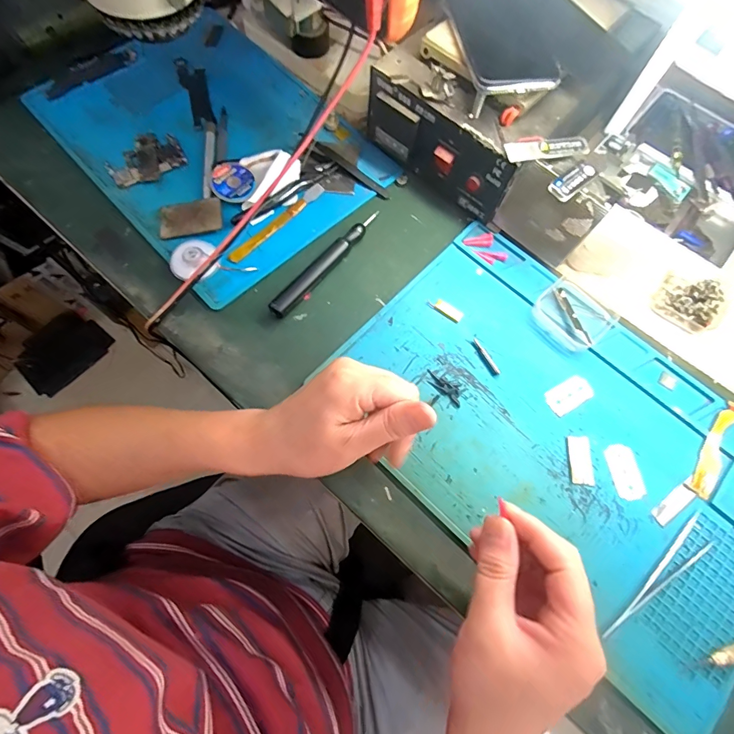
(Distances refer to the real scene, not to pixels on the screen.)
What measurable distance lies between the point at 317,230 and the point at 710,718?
0.49 m

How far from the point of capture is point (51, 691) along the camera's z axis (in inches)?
7.36

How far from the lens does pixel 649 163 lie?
0.45m

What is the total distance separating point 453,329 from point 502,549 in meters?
0.20

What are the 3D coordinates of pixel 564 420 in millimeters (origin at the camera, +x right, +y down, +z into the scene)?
(170, 46, 341)

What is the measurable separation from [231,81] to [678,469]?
0.60m

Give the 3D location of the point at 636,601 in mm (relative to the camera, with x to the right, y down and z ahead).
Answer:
(197, 171, 290)

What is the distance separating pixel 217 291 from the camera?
1.196 feet

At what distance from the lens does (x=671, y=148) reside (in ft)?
1.42

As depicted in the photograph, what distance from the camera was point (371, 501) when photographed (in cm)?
31.3

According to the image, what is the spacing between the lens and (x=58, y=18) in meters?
0.43

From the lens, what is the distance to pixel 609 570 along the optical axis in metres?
0.30

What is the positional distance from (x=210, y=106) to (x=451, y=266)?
1.047ft

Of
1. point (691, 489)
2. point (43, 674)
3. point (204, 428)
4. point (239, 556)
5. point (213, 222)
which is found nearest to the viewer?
point (43, 674)

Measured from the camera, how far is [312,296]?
373 millimetres

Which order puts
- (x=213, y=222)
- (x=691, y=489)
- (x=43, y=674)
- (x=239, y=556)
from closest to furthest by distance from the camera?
1. (x=43, y=674)
2. (x=691, y=489)
3. (x=213, y=222)
4. (x=239, y=556)

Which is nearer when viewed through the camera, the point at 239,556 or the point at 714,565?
the point at 714,565

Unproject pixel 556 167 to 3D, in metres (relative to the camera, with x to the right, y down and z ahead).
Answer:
(0.155, -0.164, 0.326)

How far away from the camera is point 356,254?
0.39 meters

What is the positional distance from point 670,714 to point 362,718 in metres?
0.30

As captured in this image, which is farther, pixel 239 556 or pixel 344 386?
pixel 239 556

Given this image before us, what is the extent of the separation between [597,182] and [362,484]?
12.17 inches
